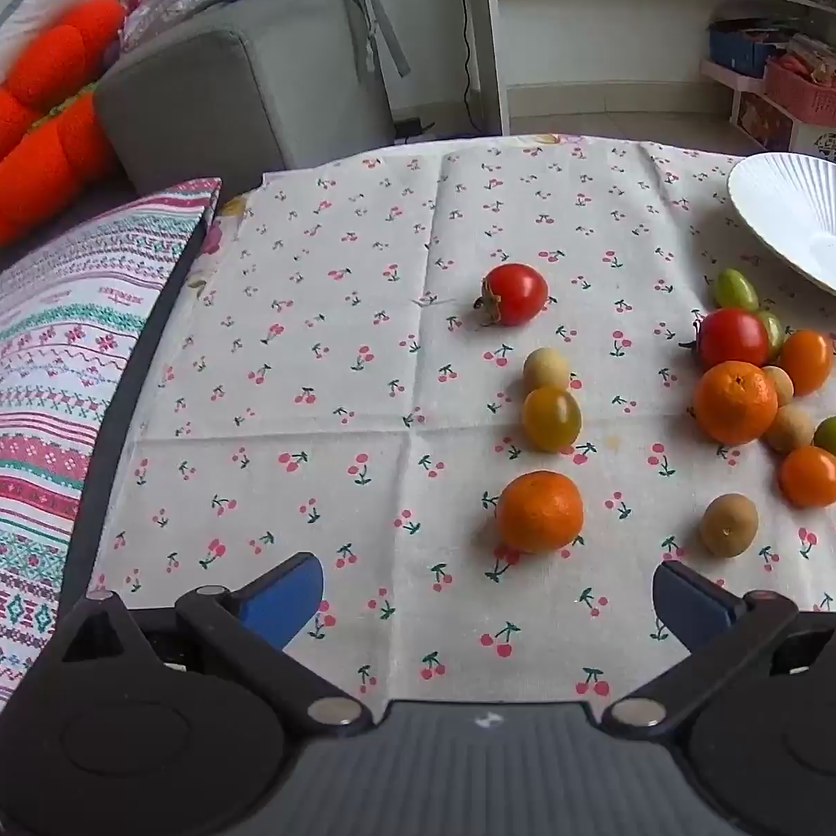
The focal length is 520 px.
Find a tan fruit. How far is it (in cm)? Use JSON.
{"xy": [794, 427], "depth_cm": 23.2}
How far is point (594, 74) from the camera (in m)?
1.11
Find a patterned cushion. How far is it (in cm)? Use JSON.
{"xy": [52, 333], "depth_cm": 26.9}
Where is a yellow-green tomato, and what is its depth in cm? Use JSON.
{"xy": [551, 414], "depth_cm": 24.2}
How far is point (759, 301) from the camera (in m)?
0.30
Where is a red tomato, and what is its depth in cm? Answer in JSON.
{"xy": [513, 289], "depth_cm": 28.5}
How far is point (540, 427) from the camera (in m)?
0.24
